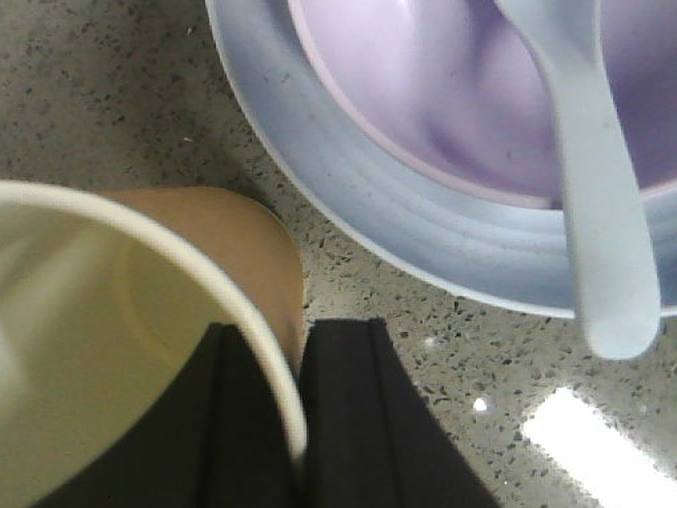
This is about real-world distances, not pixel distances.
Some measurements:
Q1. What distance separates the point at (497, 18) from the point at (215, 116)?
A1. 9.9 cm

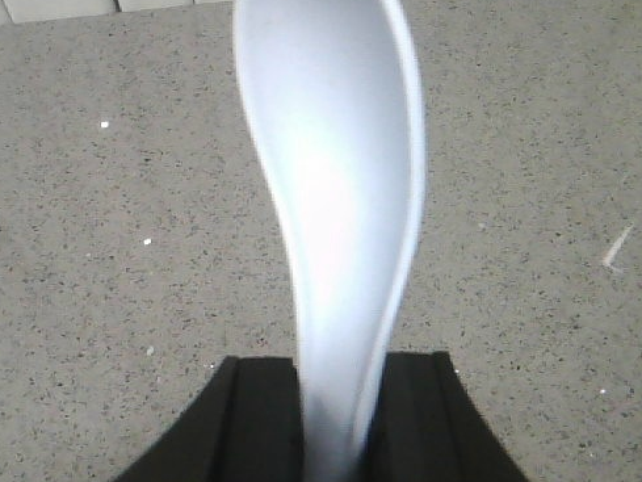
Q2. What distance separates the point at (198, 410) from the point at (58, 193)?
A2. 38.0 cm

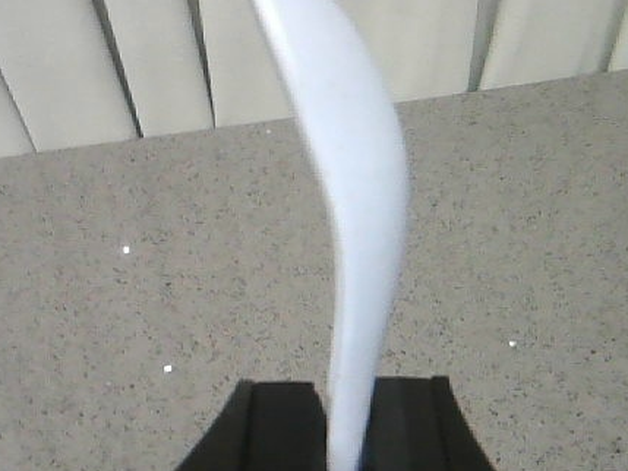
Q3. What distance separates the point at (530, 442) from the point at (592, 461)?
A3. 3.4 cm

